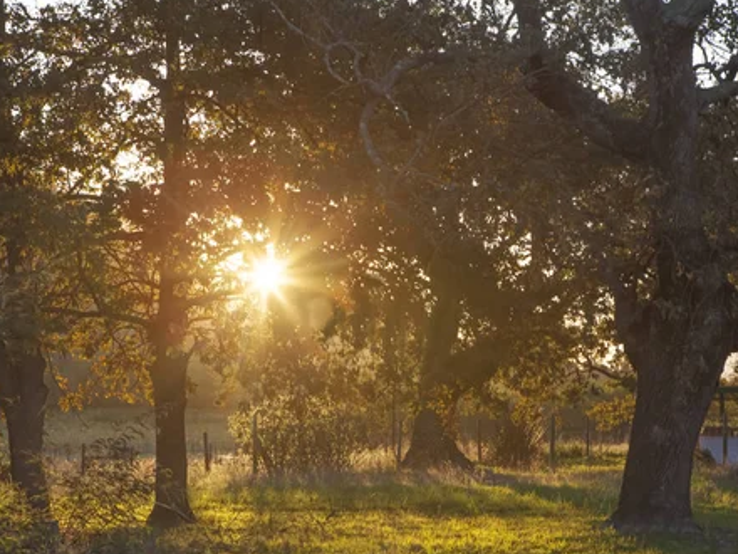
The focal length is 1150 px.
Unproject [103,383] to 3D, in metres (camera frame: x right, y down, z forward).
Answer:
(-5.18, 2.07, 22.09)

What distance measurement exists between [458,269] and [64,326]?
258 inches

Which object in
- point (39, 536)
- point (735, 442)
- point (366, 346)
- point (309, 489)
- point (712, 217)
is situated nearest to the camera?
point (39, 536)

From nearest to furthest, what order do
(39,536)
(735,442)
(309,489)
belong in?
(39,536), (309,489), (735,442)

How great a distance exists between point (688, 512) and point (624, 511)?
0.95 metres

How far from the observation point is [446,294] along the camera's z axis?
19.7 metres

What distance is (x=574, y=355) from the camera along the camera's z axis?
21864 millimetres

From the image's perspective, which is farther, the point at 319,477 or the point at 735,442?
the point at 735,442

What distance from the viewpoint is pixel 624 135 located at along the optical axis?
17.4 m

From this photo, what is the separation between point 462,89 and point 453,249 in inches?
95.8

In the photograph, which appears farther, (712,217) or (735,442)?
(735,442)

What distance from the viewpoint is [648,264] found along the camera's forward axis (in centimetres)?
1854

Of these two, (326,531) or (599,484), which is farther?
(599,484)

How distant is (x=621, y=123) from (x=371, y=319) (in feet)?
16.3

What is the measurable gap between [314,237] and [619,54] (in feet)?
21.4

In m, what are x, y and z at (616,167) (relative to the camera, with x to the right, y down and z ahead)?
(4.04, -1.79, 18.96)

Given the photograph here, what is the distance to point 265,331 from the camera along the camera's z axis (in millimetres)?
19211

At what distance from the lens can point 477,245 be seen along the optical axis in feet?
56.5

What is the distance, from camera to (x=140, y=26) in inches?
730

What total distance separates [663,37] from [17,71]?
9.63 metres

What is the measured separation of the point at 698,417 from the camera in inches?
702

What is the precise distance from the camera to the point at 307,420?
2891 centimetres

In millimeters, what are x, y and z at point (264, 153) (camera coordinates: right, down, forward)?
(-1603, -1884, 17502)
